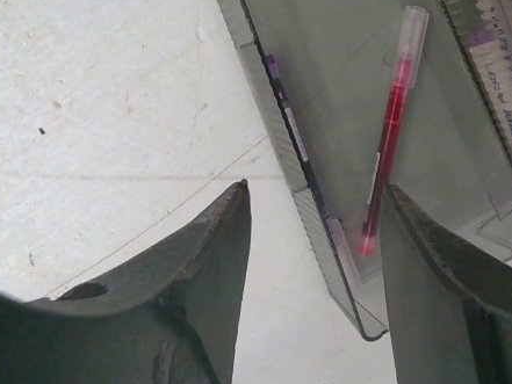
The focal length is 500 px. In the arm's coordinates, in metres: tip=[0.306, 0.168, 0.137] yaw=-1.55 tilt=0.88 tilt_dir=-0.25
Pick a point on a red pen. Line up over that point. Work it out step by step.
Red pen: pixel (416, 16)
Where the gripper would land: (241, 155)
Offset right in the image ≈ 0.094 m
Offset up in the image ≈ 0.076 m
Image right, in the arm's axes = (cos(yaw), sin(yaw)) = (cos(-1.55), sin(-1.55)) = (0.021, -1.000)
Image up, in the arm's axes = (-sin(yaw), cos(yaw)) = (1.000, 0.021)
Move = offset right × image right + offset up × image up = 0.094 × (0.021, -1.000) + 0.076 × (1.000, 0.021) = (0.078, -0.092) m
New position = tip + move = (0.306, 0.168) + (0.078, -0.092) = (0.384, 0.076) m
Distance to move = √(0.078² + (-0.092)²) = 0.121 m
Lined up before moving (within 0.02 m)? 0.121 ≥ 0.02, so no
